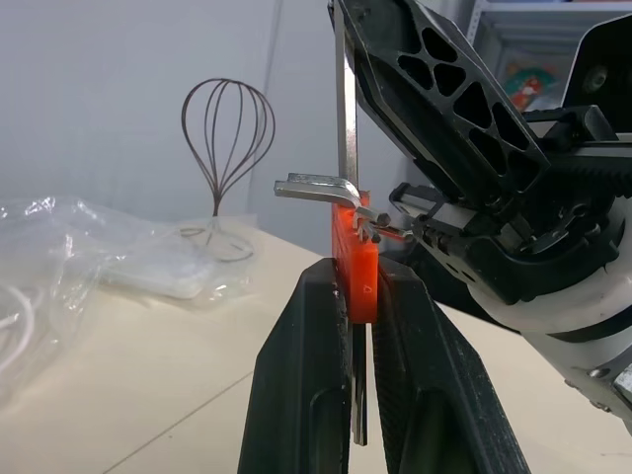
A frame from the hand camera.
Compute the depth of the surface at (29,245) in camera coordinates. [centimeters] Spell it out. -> forty-two centimetres
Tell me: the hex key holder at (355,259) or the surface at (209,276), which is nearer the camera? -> the hex key holder at (355,259)
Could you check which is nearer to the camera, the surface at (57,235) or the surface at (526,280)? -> the surface at (526,280)
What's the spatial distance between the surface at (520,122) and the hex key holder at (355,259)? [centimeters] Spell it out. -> six centimetres
